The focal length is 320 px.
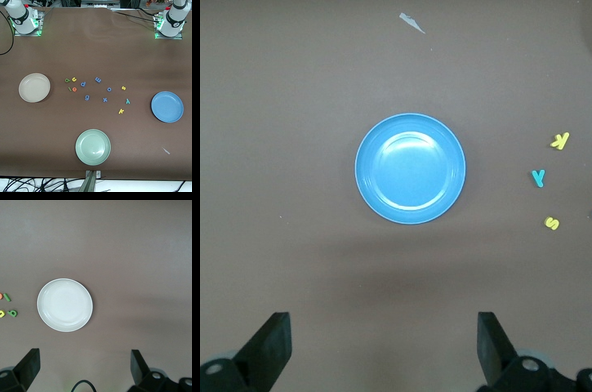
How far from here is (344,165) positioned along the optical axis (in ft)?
1.942

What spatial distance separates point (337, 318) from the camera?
0.624 meters

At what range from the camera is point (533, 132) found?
0.573 meters

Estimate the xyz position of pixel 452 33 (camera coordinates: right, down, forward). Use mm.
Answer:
(101, -290, 560)

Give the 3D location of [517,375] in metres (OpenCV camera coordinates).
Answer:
(0.038, 0.057, 0.098)

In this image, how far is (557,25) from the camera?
1.813 ft

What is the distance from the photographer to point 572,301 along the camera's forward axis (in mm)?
603

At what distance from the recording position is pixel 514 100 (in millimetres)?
568

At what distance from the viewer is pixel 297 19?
1.862ft

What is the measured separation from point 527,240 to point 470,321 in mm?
193

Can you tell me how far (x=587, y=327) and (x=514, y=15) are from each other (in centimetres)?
60.7

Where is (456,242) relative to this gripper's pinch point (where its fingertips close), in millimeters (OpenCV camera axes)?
(120, 24, 436)

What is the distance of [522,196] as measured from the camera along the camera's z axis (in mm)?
586

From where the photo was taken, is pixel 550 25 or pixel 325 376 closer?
pixel 550 25

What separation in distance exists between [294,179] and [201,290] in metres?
0.292

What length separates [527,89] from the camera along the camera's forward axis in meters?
0.566

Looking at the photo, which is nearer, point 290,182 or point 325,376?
point 290,182

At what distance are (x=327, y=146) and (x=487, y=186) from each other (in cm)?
30.8

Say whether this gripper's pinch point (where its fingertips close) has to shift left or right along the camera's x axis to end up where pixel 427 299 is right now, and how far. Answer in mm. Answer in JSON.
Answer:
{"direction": "right", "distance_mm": 67}

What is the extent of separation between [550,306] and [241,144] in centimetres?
66.7

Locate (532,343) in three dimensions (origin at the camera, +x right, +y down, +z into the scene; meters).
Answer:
(0.271, 0.294, 0.615)

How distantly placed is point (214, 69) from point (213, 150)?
0.483 feet

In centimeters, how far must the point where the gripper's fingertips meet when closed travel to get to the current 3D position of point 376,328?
50.2

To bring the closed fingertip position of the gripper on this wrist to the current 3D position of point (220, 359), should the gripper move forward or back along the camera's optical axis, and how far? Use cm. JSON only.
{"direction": "back", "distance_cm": 5.6}
